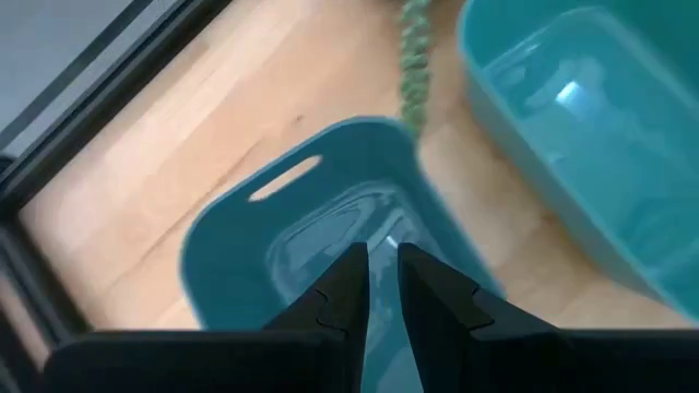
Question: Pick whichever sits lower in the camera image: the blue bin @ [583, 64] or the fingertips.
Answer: The fingertips are lower in the camera image.

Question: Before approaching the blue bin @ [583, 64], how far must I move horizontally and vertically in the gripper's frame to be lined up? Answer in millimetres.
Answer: It's 147 millimetres right and 60 millimetres up.

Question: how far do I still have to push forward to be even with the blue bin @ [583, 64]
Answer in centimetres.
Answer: The blue bin @ [583, 64]: 16.1 centimetres.

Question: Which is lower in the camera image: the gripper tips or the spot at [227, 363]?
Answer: The spot at [227, 363] is lower in the camera image.

